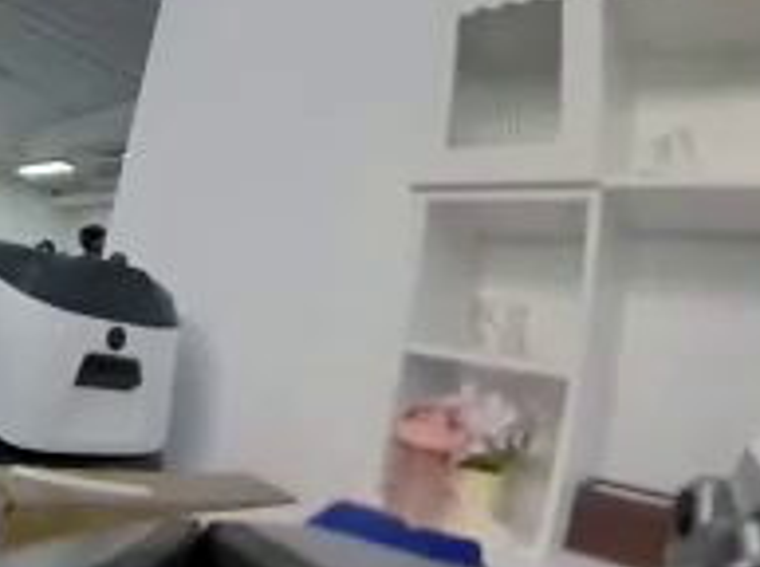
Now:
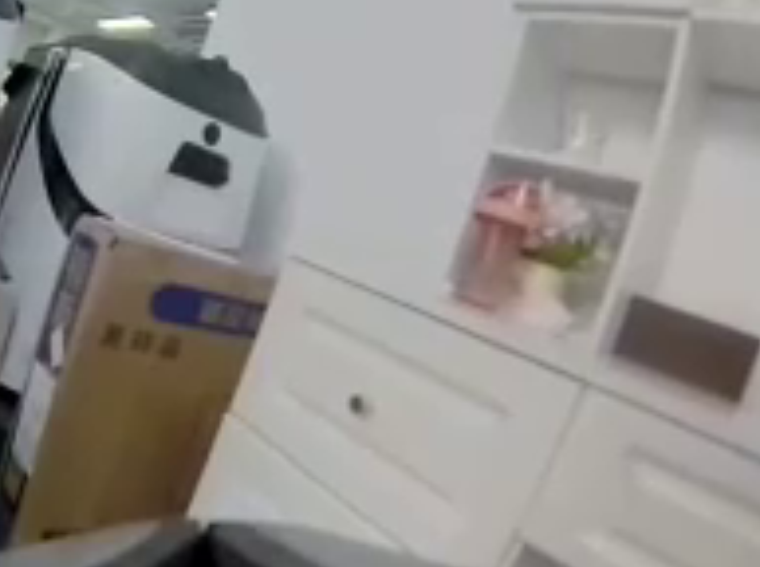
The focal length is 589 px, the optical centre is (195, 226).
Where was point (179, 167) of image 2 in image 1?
[85, 378]
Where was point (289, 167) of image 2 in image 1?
[208, 353]
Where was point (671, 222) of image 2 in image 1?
[607, 391]
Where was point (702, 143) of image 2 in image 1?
[627, 294]
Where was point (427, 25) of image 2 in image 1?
[328, 190]
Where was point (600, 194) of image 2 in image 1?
[527, 391]
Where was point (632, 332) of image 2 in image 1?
[580, 521]
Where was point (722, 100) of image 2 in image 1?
[643, 243]
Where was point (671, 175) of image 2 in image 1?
[599, 351]
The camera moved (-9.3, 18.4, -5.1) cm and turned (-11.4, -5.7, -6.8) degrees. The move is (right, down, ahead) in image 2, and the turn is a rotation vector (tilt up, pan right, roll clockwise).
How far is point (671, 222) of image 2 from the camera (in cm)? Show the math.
In image 1: (607, 391)
Lens distortion: too large to triangulate
Depth by eye ≈ 81.4 cm
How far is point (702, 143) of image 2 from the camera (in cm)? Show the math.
In image 1: (627, 294)
Lens distortion: too large to triangulate
Depth by eye ≈ 83.5 cm
